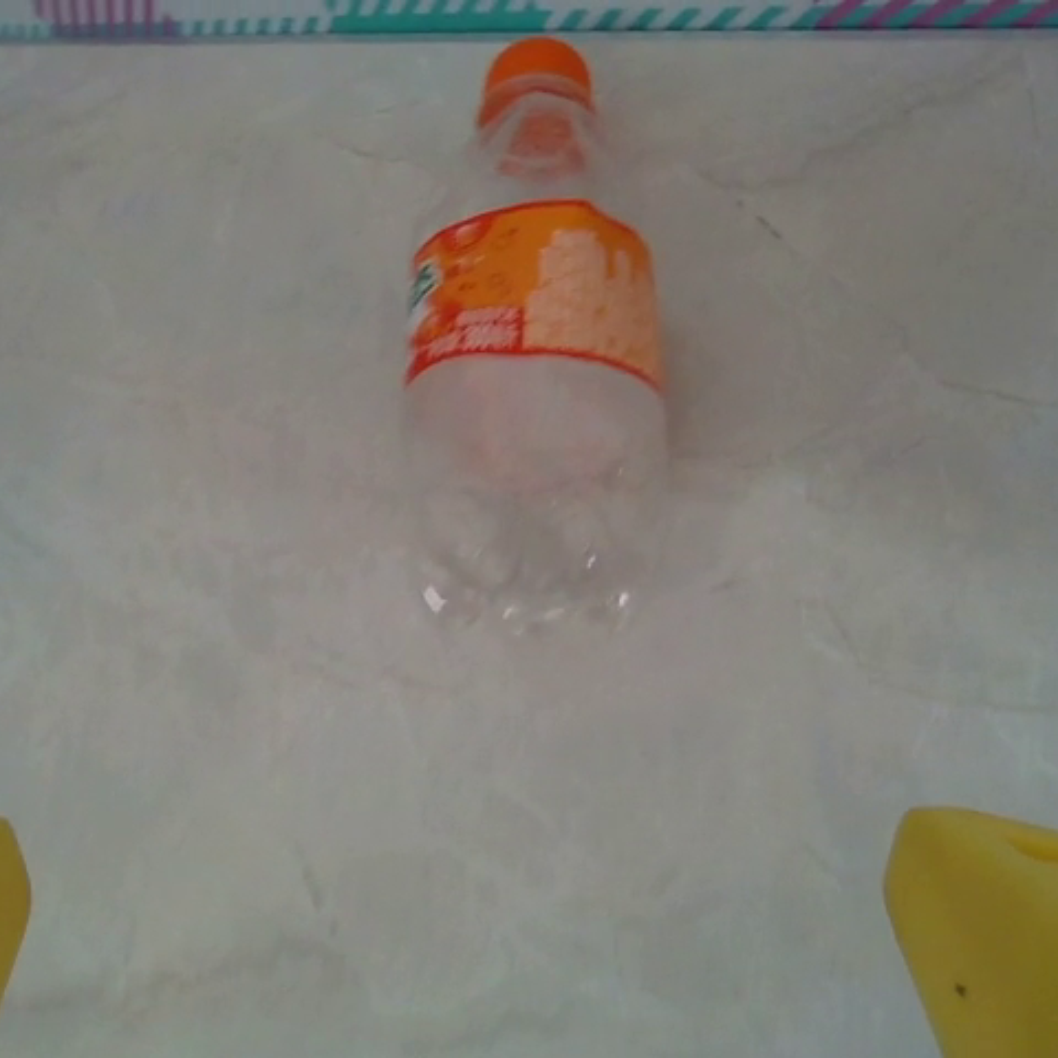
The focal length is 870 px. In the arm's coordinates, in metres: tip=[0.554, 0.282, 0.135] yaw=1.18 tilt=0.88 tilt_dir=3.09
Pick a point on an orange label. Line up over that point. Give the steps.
Orange label: at (541, 276)
Spot straight below the gripper: (641, 853)
Offset right in the picture: about -0.001 m
Offset up in the picture: about 0.112 m
Picture right, in the arm's axes = (cos(yaw), sin(yaw)) = (cos(1.18), sin(1.18)) = (0.381, 0.925)
Picture up, in the arm's axes = (-sin(yaw), cos(yaw)) = (-0.925, 0.381)
Move = offset right * picture right + offset up * picture up = -0.001 * (0.381, 0.925) + 0.112 * (-0.925, 0.381) = (-0.104, 0.042) m
Target = tip + move = (0.554, 0.282) + (-0.104, 0.042) = (0.450, 0.324) m
Distance to move = sqrt((-0.104)^2 + 0.042^2) = 0.112 m
Already lined up (within 0.02 m)? 0.112 >= 0.02, so no
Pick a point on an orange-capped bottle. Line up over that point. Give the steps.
Orange-capped bottle: at (534, 373)
Spot straight below the gripper: (641, 853)
Offset right in the picture: about -0.004 m
Offset up in the picture: about 0.090 m
Picture right, in the arm's axes = (cos(yaw), sin(yaw)) = (cos(1.18), sin(1.18)) = (0.381, 0.925)
Picture up, in the arm's axes = (-sin(yaw), cos(yaw)) = (-0.925, 0.381)
Move = offset right * picture right + offset up * picture up = -0.004 * (0.381, 0.925) + 0.090 * (-0.925, 0.381) = (-0.085, 0.031) m
Target = tip + move = (0.554, 0.282) + (-0.085, 0.031) = (0.469, 0.313) m
Distance to move = sqrt((-0.085)^2 + 0.031^2) = 0.090 m
Already lined up (within 0.02 m)? 0.090 >= 0.02, so no
